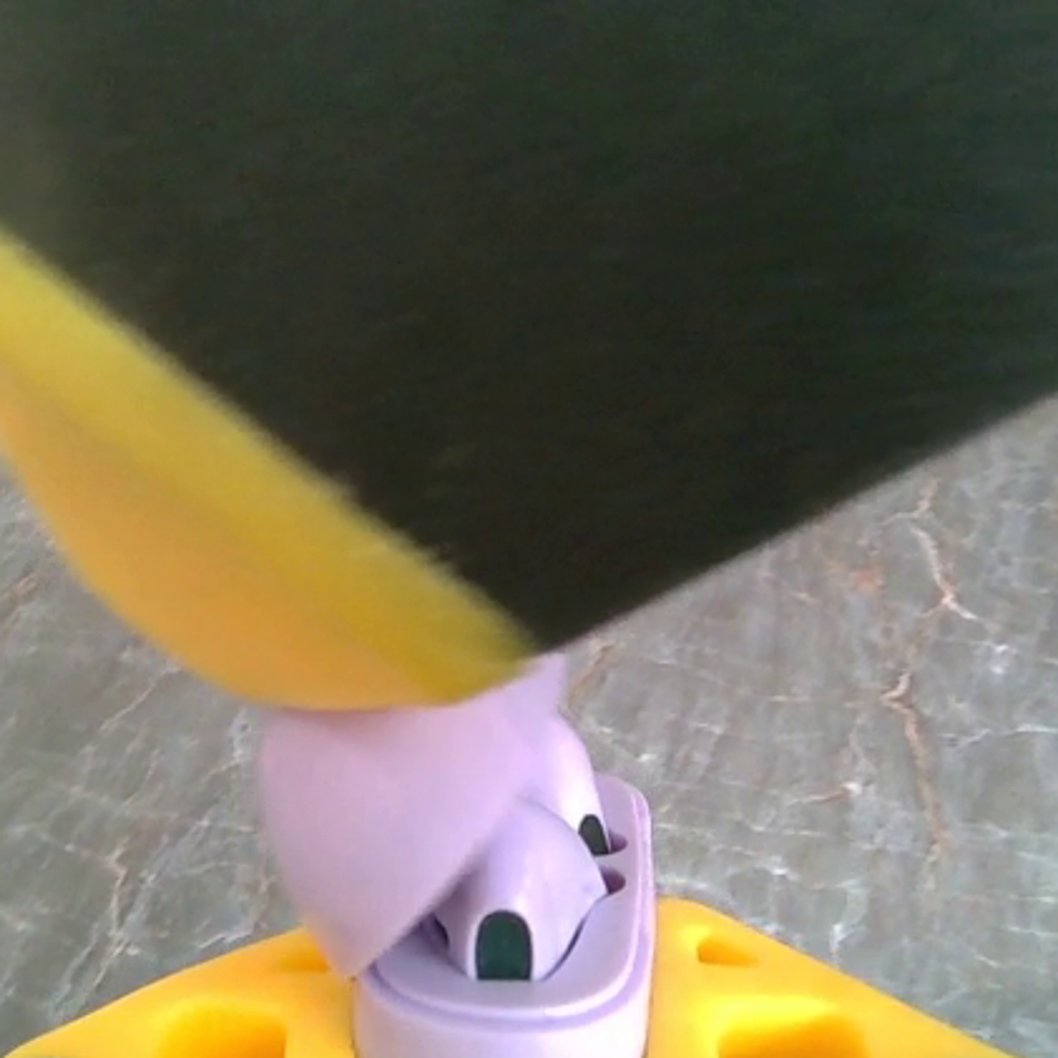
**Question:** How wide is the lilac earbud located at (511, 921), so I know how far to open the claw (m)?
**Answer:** 0.012 meters

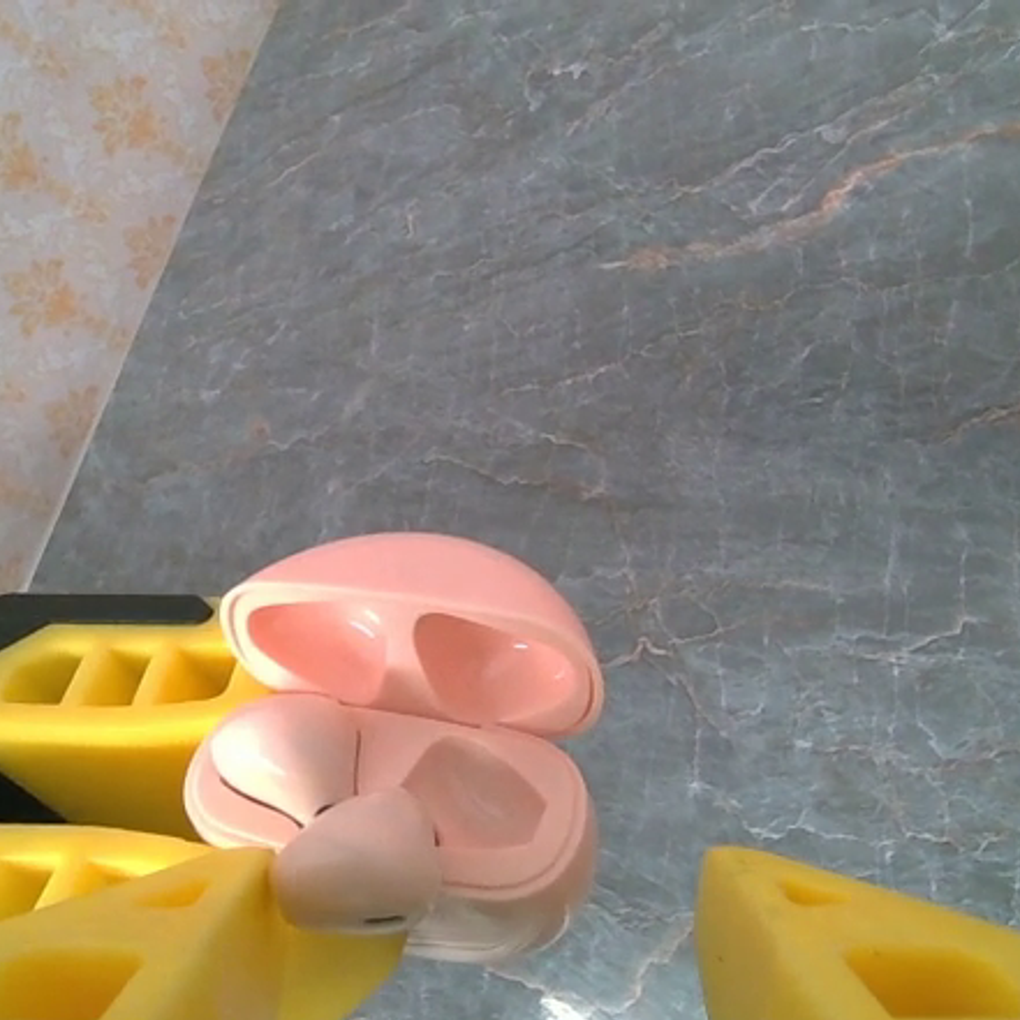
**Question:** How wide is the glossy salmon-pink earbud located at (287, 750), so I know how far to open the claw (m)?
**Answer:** 0.016 meters

